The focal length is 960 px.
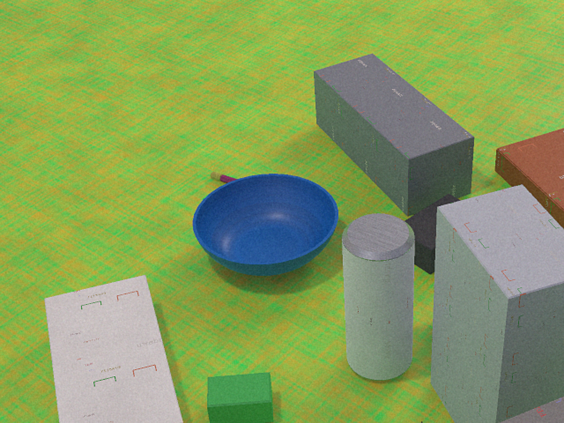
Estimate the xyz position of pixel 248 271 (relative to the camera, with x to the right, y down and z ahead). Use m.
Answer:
(-0.029, 0.053, 0.837)

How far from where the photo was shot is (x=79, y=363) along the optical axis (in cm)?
74.8

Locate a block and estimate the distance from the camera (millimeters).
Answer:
[240, 398], 724 millimeters

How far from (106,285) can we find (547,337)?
1.255 ft

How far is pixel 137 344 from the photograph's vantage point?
2.493 ft

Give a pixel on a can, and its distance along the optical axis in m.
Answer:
[379, 295], 0.701 m

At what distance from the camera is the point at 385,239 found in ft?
2.270

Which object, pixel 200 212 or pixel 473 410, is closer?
pixel 473 410

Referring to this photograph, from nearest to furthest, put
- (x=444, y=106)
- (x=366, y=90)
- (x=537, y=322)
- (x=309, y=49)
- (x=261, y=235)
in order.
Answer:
1. (x=537, y=322)
2. (x=261, y=235)
3. (x=366, y=90)
4. (x=444, y=106)
5. (x=309, y=49)

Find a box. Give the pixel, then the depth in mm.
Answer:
(393, 133), 918 mm

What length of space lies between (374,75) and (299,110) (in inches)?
4.66

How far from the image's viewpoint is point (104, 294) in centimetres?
80.9

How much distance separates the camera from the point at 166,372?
734mm

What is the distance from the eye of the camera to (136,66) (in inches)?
47.28

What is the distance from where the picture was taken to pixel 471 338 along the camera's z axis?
0.648m

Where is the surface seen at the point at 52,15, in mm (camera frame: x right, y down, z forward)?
(-320, -274, 1335)

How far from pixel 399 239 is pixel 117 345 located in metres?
0.243

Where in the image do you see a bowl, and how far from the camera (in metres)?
(265, 223), 0.925 metres

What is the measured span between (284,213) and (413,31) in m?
0.413

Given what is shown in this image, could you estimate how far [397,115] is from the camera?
3.095 ft

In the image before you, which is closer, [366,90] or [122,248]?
[122,248]
